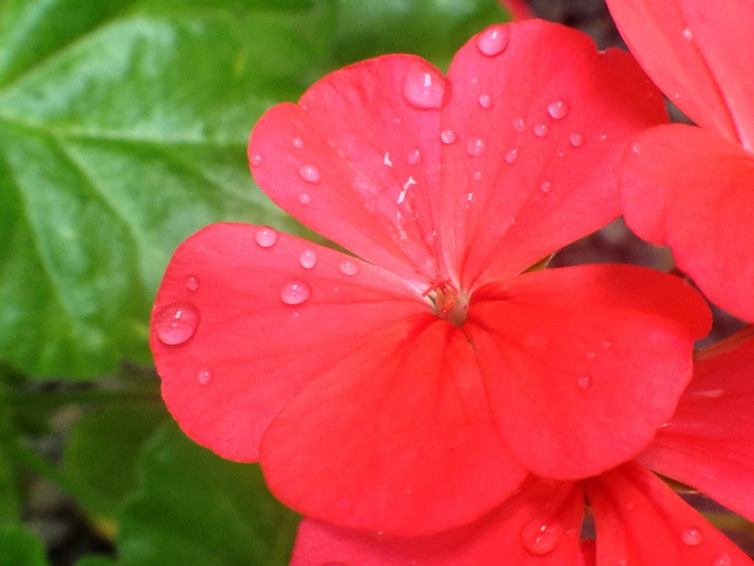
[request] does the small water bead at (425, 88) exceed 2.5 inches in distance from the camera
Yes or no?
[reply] Yes
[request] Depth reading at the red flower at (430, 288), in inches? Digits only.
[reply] 3.5
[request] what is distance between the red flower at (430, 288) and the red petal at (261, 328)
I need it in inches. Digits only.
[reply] 0.5
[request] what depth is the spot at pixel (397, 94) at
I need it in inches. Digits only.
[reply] 3.5
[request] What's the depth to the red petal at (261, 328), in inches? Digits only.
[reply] 3.3
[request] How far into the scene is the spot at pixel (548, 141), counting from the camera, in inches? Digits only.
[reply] 3.3
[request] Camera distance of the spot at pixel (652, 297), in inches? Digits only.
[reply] 3.1
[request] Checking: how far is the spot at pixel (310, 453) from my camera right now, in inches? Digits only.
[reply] 3.0
